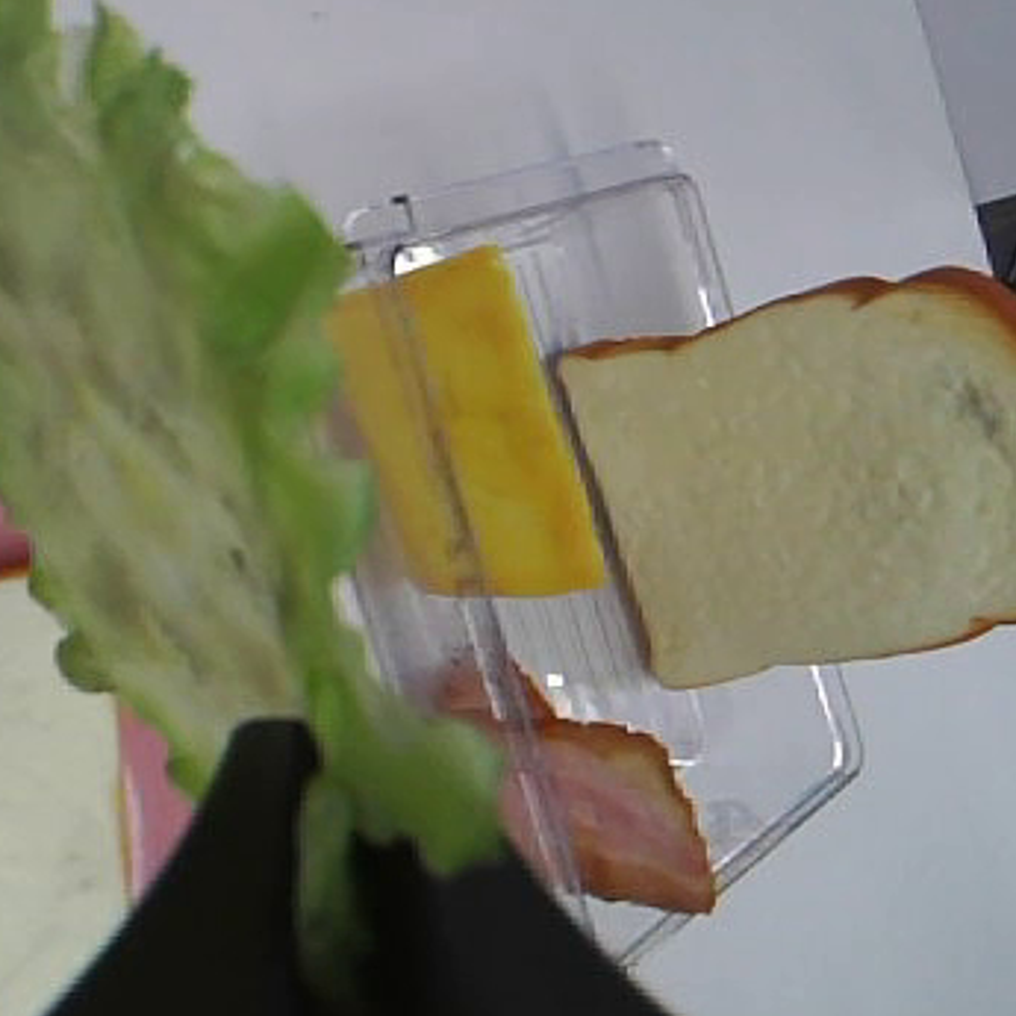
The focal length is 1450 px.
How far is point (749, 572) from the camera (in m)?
0.416
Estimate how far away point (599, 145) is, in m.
0.479
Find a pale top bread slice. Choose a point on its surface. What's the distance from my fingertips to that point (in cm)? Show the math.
Where the fingertips would meet: pixel (327, 824), depth ≈ 12.1 cm
Pale top bread slice: pixel (846, 475), depth ≈ 39.1 cm
Ahead = object depth − fingertip depth = 39.1 − 12.1 = 27.0 cm
Right of the fingertips ≈ 13.9 cm
Down from the fingertips ≈ -2.3 cm
Distance = √(ahead² + right² + down²) = √(27.0² + 13.9² + (-2.3)²) = 30.5 cm
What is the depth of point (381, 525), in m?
0.380
